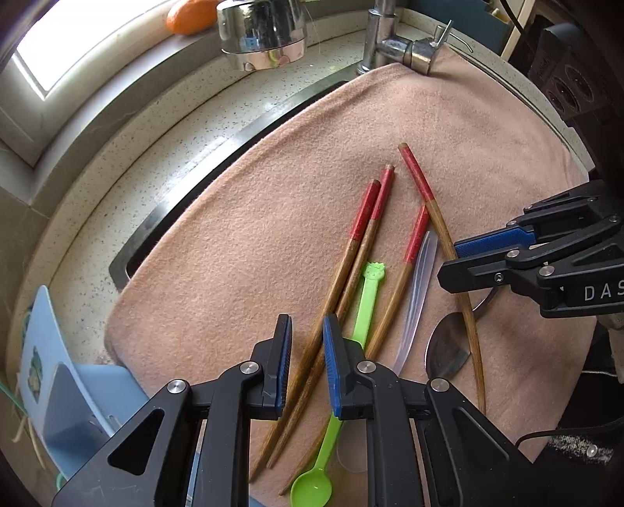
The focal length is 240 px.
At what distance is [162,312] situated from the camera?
135mm

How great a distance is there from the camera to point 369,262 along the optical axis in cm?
13.9

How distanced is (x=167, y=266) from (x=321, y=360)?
0.12m

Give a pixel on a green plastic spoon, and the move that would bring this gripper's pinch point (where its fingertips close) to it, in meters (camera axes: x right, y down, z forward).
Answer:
(364, 314), offset (0.032, -0.005, -0.003)

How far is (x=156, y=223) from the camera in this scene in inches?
7.58

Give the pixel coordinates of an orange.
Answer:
(191, 15)

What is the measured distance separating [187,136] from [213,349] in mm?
233

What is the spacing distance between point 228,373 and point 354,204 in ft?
0.40

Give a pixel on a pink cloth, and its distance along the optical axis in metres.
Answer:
(242, 249), 0.143 metres

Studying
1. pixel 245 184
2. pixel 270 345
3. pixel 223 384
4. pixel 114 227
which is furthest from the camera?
pixel 114 227

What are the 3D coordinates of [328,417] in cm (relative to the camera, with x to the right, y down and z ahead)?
(1.2, 9.1, 11.6)

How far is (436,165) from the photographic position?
154 millimetres

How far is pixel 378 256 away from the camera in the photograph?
140mm

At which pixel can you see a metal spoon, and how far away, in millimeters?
(447, 351), 120 millimeters

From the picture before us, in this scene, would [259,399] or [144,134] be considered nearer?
[259,399]

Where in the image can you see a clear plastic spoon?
(415, 300)

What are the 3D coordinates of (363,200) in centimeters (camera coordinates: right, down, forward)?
(3.6, -3.8, 14.8)

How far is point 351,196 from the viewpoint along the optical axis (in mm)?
150

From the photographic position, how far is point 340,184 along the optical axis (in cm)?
15.3

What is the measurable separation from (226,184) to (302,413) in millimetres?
153

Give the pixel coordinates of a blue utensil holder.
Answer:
(74, 394)

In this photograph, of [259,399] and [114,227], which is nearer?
[259,399]

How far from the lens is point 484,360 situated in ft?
0.39
